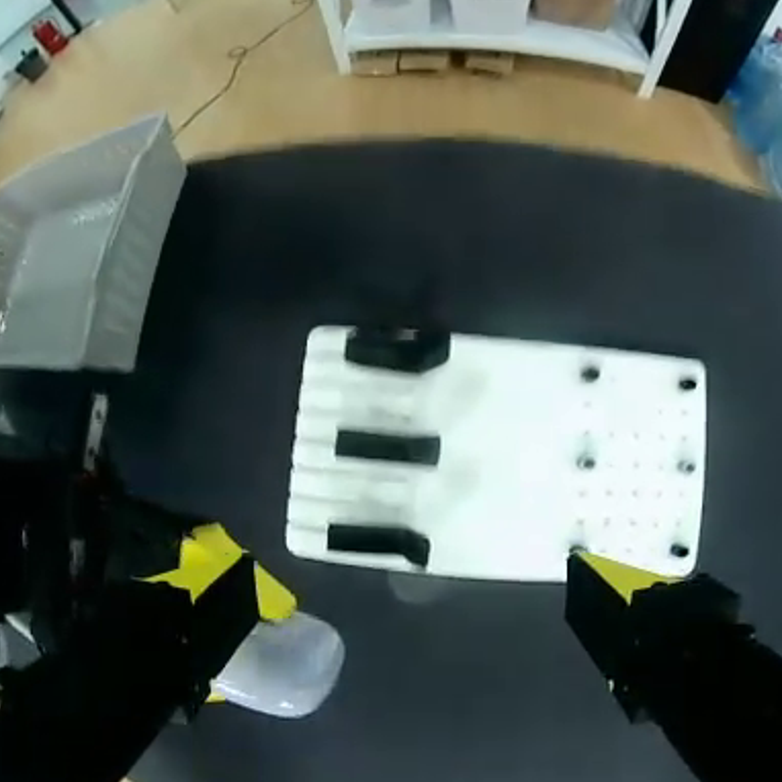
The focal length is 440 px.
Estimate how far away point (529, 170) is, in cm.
31.8
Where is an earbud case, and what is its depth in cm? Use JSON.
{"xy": [281, 668], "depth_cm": 10.3}
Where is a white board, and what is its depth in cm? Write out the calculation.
Position in the image: (496, 455)
Opposite edges: (487, 581), (509, 340)
Size in pixels = √((509 - 487)² + (581 - 340)²) = 242 px
Actual size ≈ 16.4 cm
Distance from the camera = focal length × actual size / size in pixels = 440 × 16.4 / 242 = 29.8 cm
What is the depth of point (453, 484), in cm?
28.0
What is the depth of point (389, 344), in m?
0.270
